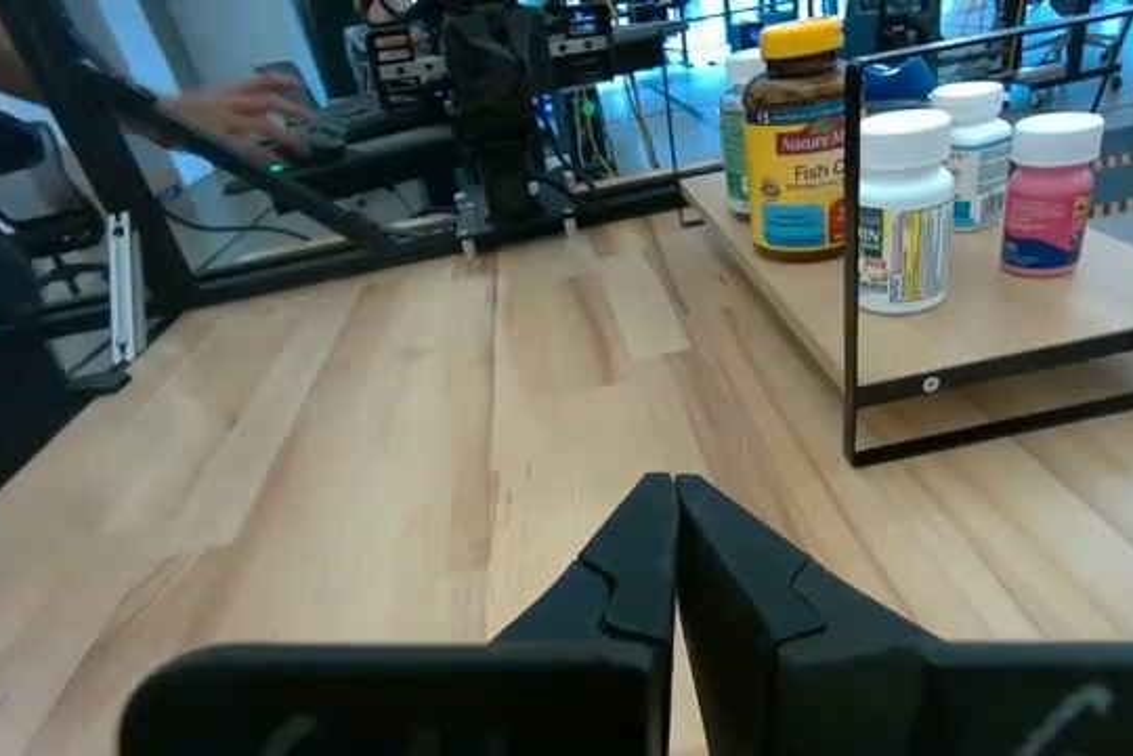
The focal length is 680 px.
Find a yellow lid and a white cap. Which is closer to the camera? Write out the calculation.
Yellow lid: at (802, 38), depth ~ 38.1 cm
White cap: at (1060, 137), depth ~ 32.8 cm
Depths: 32.8 < 38.1
Answer: white cap
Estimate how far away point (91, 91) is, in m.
0.601
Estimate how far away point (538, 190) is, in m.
0.729
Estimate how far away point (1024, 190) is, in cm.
35.0
